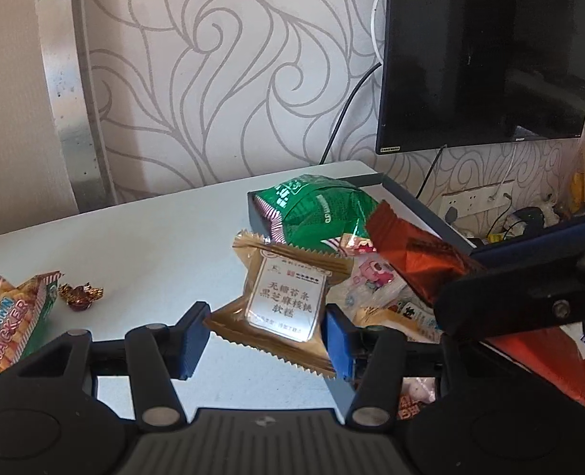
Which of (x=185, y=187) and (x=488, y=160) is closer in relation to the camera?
(x=185, y=187)

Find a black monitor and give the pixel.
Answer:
[482, 44]

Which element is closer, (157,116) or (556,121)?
(157,116)

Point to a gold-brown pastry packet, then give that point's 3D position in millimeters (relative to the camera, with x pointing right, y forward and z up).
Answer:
[284,306], at (-3, 135, -26)

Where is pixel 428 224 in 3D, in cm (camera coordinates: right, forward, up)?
(14.2, 35.3, 1.3)

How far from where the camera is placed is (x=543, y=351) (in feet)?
0.282

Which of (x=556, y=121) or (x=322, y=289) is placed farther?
(x=556, y=121)

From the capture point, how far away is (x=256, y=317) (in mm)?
135

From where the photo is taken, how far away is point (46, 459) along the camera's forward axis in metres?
0.040

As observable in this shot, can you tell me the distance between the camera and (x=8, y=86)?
331mm

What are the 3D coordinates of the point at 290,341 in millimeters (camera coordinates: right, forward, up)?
(-1, 131, -40)

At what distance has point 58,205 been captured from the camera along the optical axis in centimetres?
45.3

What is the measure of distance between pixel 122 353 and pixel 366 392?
0.208 feet

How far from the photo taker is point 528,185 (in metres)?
1.007

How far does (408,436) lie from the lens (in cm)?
5.4

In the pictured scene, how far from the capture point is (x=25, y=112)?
363mm

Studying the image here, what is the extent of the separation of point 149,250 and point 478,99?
660 mm

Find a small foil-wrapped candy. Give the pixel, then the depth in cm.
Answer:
[80, 296], 26.9 cm

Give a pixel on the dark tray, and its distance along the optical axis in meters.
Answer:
[410, 201], 0.375 meters

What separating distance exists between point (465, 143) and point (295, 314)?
0.685 m

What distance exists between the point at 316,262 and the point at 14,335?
22.1 cm
